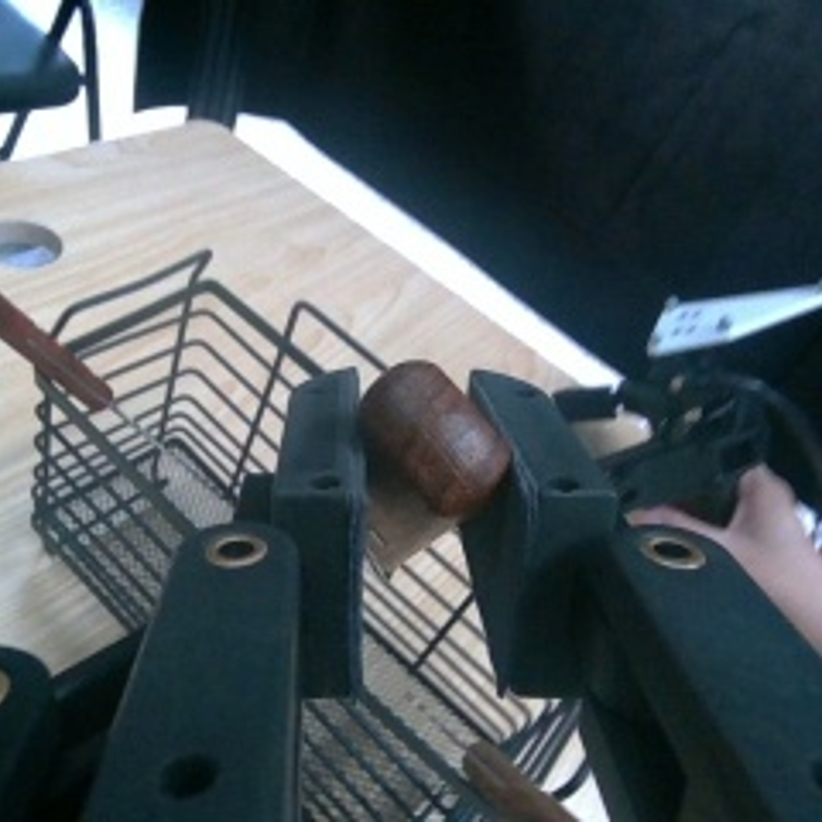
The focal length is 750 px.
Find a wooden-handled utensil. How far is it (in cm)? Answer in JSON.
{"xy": [433, 440], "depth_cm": 8.5}
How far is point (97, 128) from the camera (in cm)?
112.5
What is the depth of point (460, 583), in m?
0.389
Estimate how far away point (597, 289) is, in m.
1.340
